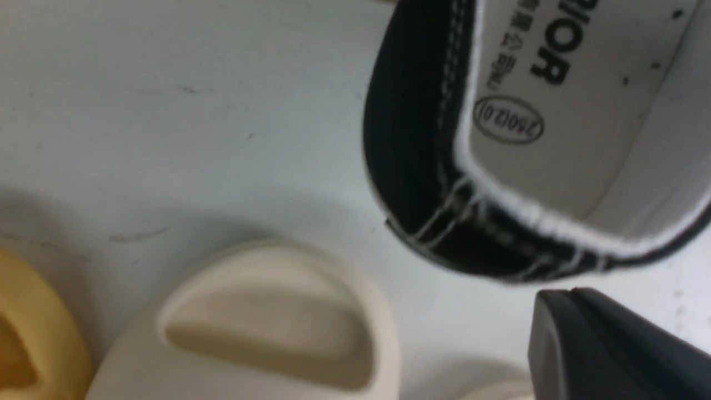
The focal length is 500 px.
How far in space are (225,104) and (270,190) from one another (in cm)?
4.2

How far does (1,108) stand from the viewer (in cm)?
22.0

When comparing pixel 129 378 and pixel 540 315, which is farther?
pixel 129 378

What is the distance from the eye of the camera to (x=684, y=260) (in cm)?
19.7

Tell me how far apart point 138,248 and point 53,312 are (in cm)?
3.9

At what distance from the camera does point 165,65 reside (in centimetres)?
21.7

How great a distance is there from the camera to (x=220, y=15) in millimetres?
216

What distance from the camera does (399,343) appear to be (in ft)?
0.66

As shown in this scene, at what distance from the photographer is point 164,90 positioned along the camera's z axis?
217mm

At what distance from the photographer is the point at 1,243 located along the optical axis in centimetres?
21.8

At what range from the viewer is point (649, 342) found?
9.1 centimetres

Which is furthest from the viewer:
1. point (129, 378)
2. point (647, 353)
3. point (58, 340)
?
point (58, 340)

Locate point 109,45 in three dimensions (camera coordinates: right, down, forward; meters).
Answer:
(-0.106, -0.069, 0.219)

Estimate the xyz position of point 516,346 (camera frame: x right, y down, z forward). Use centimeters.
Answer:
(6.4, 5.6, 19.9)

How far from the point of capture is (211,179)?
0.698 ft

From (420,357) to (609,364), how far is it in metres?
0.12

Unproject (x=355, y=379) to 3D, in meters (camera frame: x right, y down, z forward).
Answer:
(0.000, 0.060, 0.173)

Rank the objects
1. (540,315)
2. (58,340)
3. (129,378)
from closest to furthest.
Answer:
(540,315), (129,378), (58,340)

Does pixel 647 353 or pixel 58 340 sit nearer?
pixel 647 353

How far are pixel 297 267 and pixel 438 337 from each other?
0.212 feet

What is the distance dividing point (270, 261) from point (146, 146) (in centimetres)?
8.1

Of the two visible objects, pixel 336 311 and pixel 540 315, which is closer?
pixel 540 315
